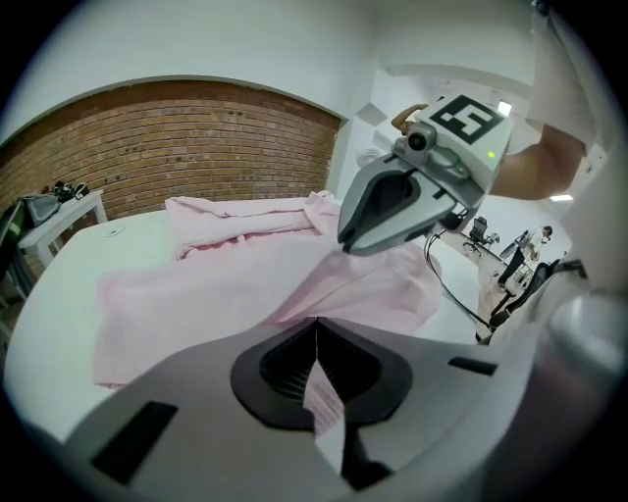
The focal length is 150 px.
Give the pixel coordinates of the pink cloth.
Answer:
(320, 388)

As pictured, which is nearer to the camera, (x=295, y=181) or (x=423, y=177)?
(x=423, y=177)

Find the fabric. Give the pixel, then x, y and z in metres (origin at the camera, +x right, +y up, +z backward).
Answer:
[226,284], at (-0.101, -0.043, -0.152)

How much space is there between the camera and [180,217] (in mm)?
254

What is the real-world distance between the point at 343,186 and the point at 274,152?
88.7 cm

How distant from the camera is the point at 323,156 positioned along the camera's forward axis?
4.982 ft

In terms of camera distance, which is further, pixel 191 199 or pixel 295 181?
pixel 295 181

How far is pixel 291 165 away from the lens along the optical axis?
136.5 cm

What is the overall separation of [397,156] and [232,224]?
28.7 cm

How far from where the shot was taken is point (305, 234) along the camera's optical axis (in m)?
0.31

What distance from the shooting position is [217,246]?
0.695ft

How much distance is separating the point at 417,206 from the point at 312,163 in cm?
164.6

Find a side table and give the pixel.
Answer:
(65, 216)

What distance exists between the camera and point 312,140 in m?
1.34

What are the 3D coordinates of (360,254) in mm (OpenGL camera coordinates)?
(37, -5, -116)

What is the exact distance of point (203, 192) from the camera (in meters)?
1.01

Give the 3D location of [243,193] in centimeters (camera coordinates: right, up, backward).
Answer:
(-64.6, 49.2, -123.3)

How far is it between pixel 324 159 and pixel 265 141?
711 mm

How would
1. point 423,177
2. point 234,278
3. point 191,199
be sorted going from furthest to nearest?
point 191,199
point 234,278
point 423,177

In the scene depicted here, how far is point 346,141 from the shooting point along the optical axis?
1.39 metres
